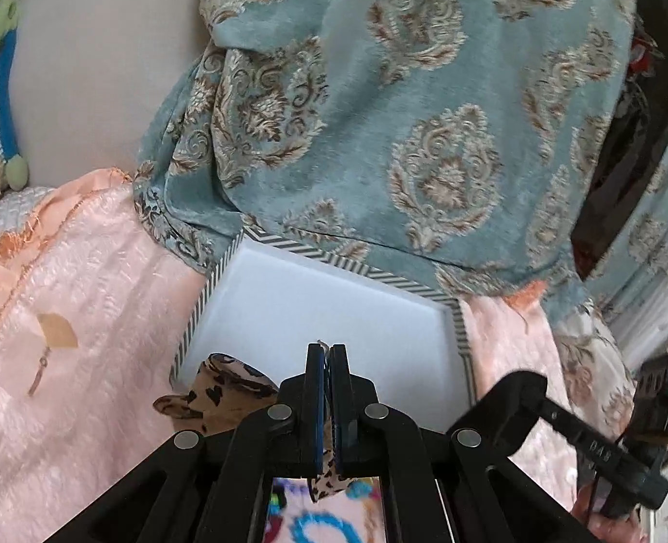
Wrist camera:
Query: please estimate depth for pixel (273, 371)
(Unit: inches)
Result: 11.5
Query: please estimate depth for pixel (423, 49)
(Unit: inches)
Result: 13.8
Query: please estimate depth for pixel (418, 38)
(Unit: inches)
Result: 13.1
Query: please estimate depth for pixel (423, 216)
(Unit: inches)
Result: 18.3
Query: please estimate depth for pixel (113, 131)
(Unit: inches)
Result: 14.5
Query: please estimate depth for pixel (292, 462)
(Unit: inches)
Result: 2.4
